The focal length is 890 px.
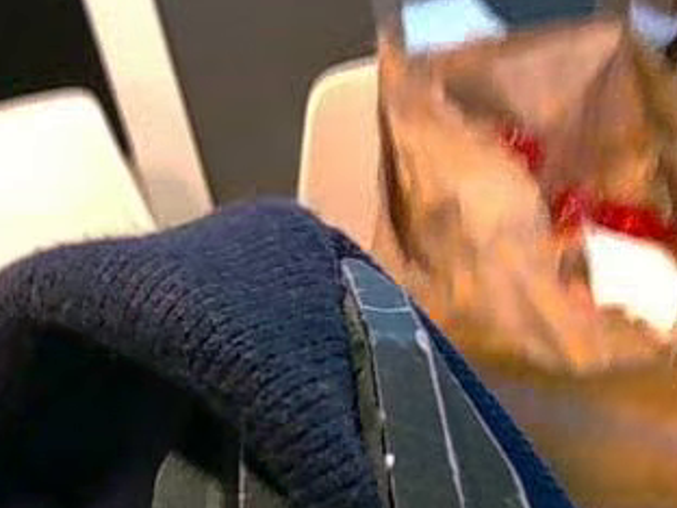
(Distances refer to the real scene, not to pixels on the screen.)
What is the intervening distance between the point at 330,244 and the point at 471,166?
294 mm

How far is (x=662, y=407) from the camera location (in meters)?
0.332

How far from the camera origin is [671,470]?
0.338 meters

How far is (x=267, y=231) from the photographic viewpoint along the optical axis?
0.314 ft

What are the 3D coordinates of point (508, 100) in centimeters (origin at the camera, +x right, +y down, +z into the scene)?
(8.1, -7.4, 42.8)

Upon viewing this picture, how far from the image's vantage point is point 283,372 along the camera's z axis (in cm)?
7.3

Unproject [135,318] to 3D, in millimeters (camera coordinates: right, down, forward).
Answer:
(-18, 6, 78)

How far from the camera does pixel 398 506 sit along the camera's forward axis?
0.232ft

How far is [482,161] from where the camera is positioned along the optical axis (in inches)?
15.37

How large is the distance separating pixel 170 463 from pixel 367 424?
0.017m

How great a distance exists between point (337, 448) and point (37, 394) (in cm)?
4.5

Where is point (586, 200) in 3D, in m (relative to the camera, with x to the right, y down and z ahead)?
(0.111, -0.025, 0.410)

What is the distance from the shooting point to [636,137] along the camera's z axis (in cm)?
41.7

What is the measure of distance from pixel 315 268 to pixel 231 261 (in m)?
0.011

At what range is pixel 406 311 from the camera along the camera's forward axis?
0.097m

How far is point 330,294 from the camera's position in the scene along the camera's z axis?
0.299 feet

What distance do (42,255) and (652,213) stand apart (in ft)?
1.166

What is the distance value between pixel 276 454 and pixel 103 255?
27 mm
